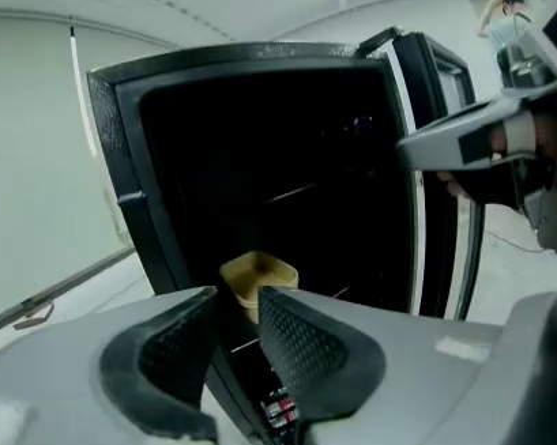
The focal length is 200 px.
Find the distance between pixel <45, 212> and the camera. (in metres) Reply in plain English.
The picture puts pixel <45, 212> at a depth of 0.83 metres.
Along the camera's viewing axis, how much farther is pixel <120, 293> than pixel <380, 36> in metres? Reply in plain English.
Taking pixel <380, 36> as the reference, pixel <120, 293> is farther away by 0.73 metres.
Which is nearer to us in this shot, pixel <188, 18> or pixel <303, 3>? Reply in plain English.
Looking at pixel <188, 18> and pixel <303, 3>, the camera sits closer to pixel <188, 18>.
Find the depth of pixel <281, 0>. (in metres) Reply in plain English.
Looking through the camera, pixel <281, 0> is about 1.85 metres away.
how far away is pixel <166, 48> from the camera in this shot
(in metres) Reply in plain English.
The estimated depth of pixel <166, 48> from the camera is 1.67 metres.
